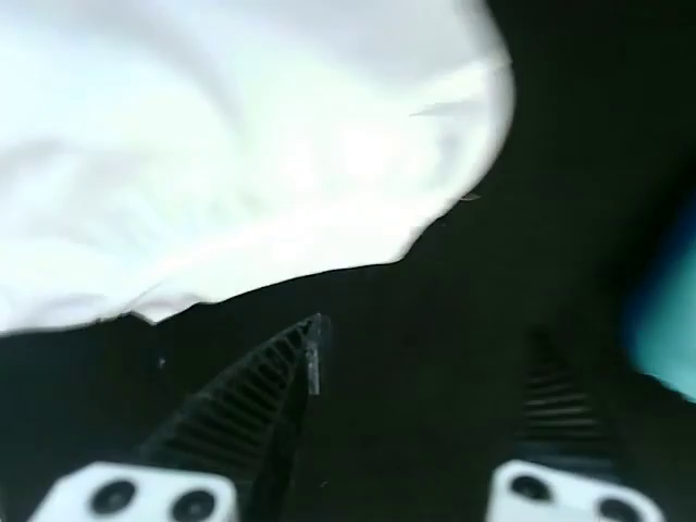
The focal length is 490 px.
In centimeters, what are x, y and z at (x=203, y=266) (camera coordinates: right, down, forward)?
(-6.5, 0.6, 23.0)

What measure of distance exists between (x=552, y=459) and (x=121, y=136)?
0.681 ft

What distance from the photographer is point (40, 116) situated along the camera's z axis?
216mm

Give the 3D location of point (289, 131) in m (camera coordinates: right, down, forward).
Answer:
(-0.023, -0.053, 0.213)

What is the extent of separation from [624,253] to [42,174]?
261 mm

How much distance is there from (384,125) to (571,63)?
79 millimetres

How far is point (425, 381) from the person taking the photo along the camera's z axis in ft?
0.782

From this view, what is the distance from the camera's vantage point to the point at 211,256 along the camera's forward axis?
0.228 meters

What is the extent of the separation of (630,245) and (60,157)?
25.4 centimetres

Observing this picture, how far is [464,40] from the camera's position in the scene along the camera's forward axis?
7.88 inches

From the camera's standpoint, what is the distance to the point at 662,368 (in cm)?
18.6

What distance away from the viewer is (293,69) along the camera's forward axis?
206 mm

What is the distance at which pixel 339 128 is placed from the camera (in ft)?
0.693

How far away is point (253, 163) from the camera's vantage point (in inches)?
8.55

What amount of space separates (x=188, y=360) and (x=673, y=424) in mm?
236

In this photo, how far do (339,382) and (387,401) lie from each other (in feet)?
0.084

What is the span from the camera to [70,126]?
217 mm

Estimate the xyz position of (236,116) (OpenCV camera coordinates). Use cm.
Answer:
(-4.6, -5.9, 21.2)
